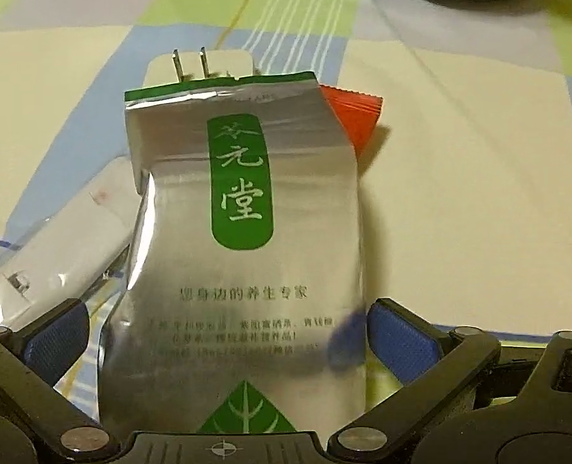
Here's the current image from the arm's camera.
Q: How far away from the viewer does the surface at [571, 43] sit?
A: Looks like 0.264 m.
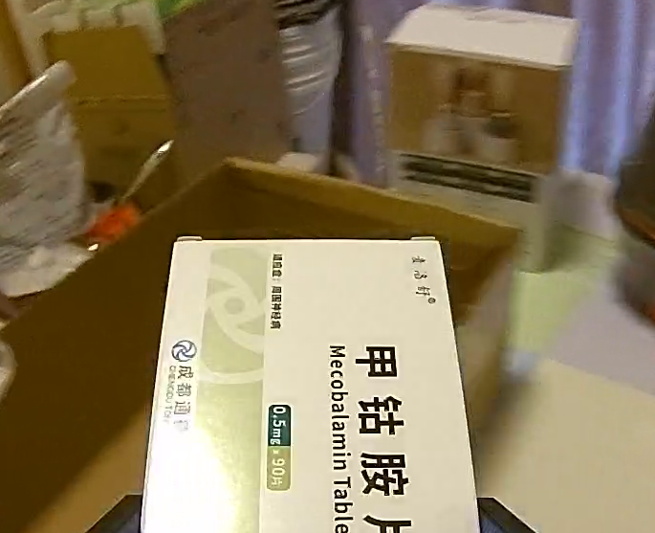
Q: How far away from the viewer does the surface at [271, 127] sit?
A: Looks like 1.449 m.
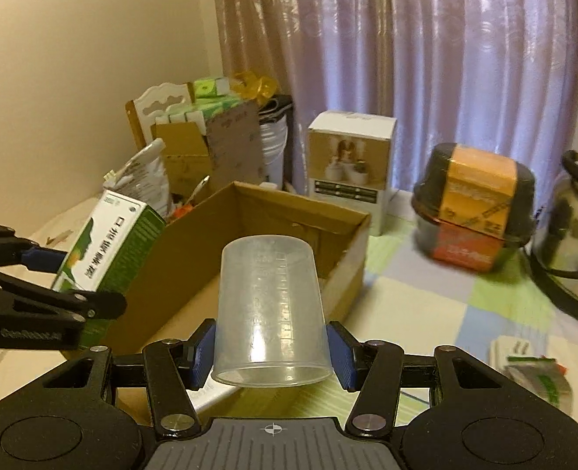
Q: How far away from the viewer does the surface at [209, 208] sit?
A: Looks like 0.439 m.
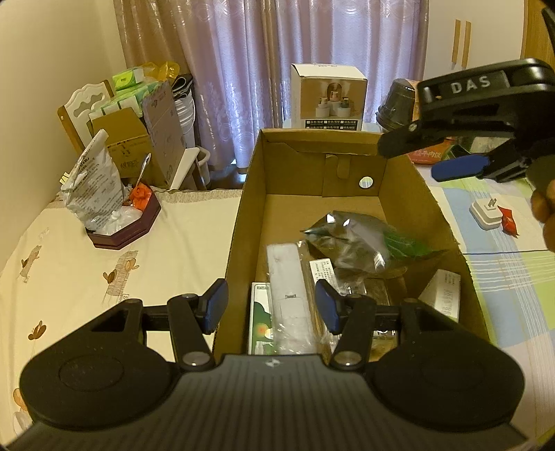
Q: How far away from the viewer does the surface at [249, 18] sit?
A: Looks like 1.035 m.
